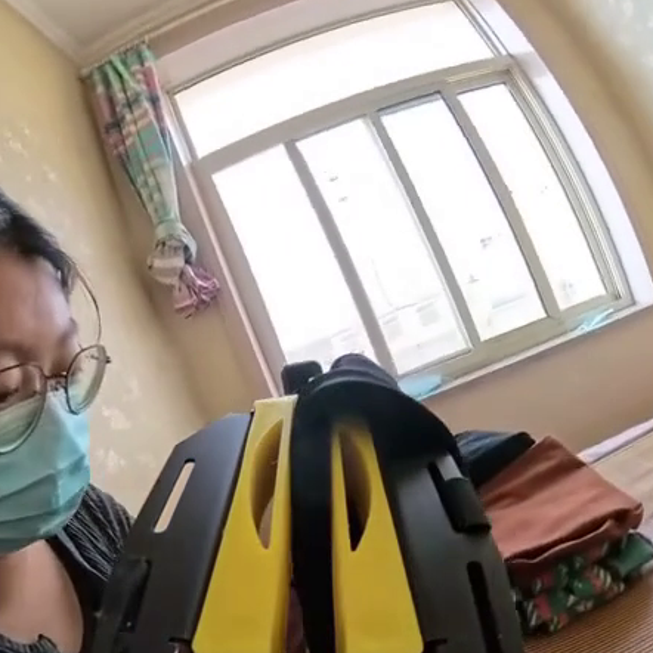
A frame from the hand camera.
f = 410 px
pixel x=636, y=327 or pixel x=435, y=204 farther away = Pixel x=435, y=204.
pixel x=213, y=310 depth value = 1.77 m.
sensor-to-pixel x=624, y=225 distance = 1.68 m.
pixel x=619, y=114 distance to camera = 1.67 m.
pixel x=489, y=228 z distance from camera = 1.92 m.
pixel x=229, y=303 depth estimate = 1.77 m.
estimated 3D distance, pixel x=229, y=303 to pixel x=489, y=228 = 1.26 m.
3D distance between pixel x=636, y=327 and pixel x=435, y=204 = 1.07 m.
